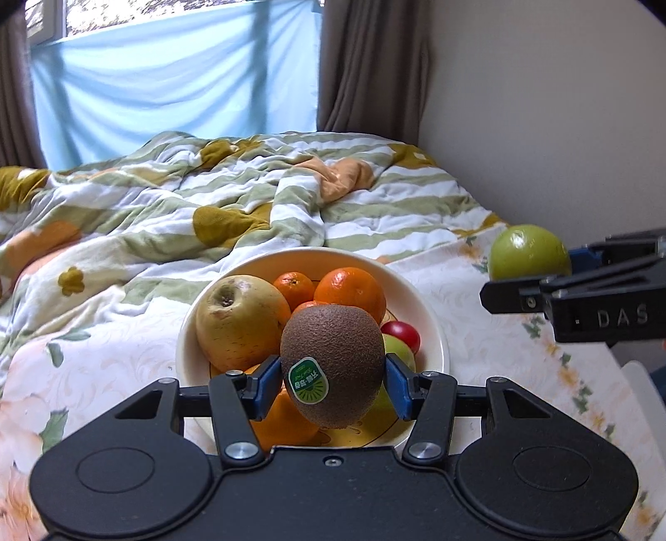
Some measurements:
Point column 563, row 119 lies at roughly 561 mm from the camera.
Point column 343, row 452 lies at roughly 62 mm from the camera.
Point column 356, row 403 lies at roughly 126 mm from the camera.
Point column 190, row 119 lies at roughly 1076 mm from the camera.
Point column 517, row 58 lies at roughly 610 mm from the camera.
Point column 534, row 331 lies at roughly 274 mm from the camera.
